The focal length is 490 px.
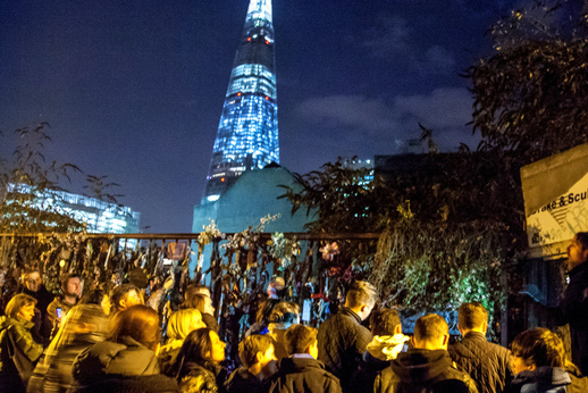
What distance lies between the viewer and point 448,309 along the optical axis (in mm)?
6403

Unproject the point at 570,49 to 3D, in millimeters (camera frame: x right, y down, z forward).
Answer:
(4389, -2333, 7371)

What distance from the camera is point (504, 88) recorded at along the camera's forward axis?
8.11m

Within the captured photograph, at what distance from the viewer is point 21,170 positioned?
485 inches

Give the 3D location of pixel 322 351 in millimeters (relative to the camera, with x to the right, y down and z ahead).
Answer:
(262, 1345, 4301)

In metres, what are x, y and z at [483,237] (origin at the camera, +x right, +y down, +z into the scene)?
(2.39, 0.52, 6.02)

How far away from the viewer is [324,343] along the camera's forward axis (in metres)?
4.32

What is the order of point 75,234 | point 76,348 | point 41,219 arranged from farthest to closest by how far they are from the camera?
point 41,219 → point 75,234 → point 76,348

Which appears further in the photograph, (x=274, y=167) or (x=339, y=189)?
(x=274, y=167)

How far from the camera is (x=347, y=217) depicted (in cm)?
850

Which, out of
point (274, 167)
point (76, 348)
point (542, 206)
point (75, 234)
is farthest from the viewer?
point (274, 167)

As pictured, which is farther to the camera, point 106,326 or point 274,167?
point 274,167

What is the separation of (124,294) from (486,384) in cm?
355

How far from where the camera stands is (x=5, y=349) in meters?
5.15

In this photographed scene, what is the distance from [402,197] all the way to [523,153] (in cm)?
212

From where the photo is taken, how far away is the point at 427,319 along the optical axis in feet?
10.6

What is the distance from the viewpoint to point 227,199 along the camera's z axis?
16709mm

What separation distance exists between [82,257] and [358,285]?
5.86 meters

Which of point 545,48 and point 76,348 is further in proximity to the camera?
point 545,48

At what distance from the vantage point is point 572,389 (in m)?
3.05

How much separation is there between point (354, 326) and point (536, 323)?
8.04 feet

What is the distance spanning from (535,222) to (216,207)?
12708mm

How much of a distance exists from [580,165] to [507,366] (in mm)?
2649
